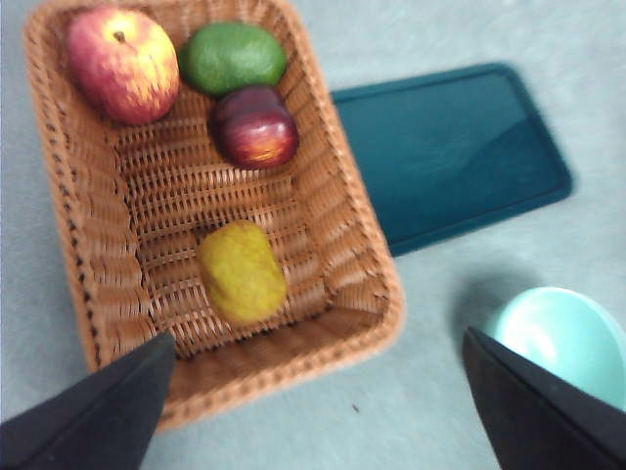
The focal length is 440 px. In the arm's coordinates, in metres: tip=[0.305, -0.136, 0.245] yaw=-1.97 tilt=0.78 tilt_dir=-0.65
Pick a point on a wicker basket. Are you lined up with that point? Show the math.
Wicker basket: at (140, 193)
Spot straight below the gripper: (262, 383)
Gap right in the picture ~ -0.092 m
Gap up in the picture ~ 0.137 m
Picture right, in the arm's axes = (cos(yaw), sin(yaw)) = (cos(-1.97), sin(-1.97)) = (-0.389, -0.921)
Picture up, in the arm's axes = (-sin(yaw), cos(yaw)) = (0.921, -0.389)
Move = gap right * picture right + gap up * picture up = -0.092 * (-0.389, -0.921) + 0.137 * (0.921, -0.389) = (0.162, 0.031) m
New position = tip + move = (0.305, -0.136) + (0.162, 0.031) = (0.467, -0.105) m
Length of the move = sqrt(0.162**2 + 0.031**2) = 0.165 m
Lined up (within 0.02 m)? 0.165 >= 0.02, so no
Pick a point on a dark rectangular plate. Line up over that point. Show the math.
Dark rectangular plate: at (457, 156)
Spot straight below the gripper: (262, 383)
Gap right in the picture ~ 0.185 m
Gap up in the picture ~ 0.214 m
Picture right, in the arm's axes = (cos(yaw), sin(yaw)) = (cos(-1.97), sin(-1.97)) = (-0.389, -0.921)
Picture up, in the arm's axes = (-sin(yaw), cos(yaw)) = (0.921, -0.389)
Move = gap right * picture right + gap up * picture up = 0.185 * (-0.389, -0.921) + 0.214 * (0.921, -0.389) = (0.125, -0.254) m
New position = tip + move = (0.305, -0.136) + (0.125, -0.254) = (0.430, -0.390) m
Length of the move = sqrt(0.125**2 + (-0.254)**2) = 0.283 m
Lined up already (within 0.02 m)? 0.283 >= 0.02, so no
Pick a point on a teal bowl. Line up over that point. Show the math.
Teal bowl: at (555, 327)
Spot straight below the gripper: (262, 383)
Gap right in the picture ~ 0.257 m
Gap up in the picture ~ 0.052 m
Picture right, in the arm's axes = (cos(yaw), sin(yaw)) = (cos(-1.97), sin(-1.97)) = (-0.389, -0.921)
Picture up, in the arm's axes = (-sin(yaw), cos(yaw)) = (0.921, -0.389)
Move = gap right * picture right + gap up * picture up = 0.257 * (-0.389, -0.921) + 0.052 * (0.921, -0.389) = (-0.052, -0.257) m
New position = tip + move = (0.305, -0.136) + (-0.052, -0.257) = (0.253, -0.393) m
Length of the move = sqrt((-0.052)**2 + (-0.257)**2) = 0.262 m
Lined up already (within 0.02 m)? 0.262 >= 0.02, so no
